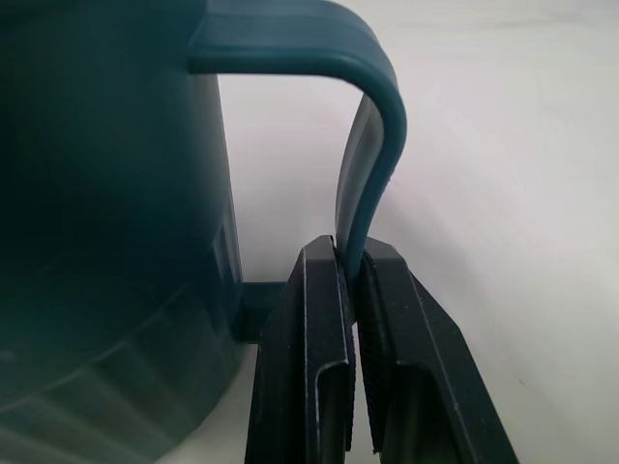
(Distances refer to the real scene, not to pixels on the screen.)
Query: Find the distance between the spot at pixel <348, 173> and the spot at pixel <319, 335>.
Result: 3.2 cm
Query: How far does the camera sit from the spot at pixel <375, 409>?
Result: 6.5 cm
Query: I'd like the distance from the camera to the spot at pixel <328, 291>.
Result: 6.7 cm
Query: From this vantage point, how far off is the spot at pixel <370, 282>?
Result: 7.0 cm
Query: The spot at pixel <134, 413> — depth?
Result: 7.8 cm
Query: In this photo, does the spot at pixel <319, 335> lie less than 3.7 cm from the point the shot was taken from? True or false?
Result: false
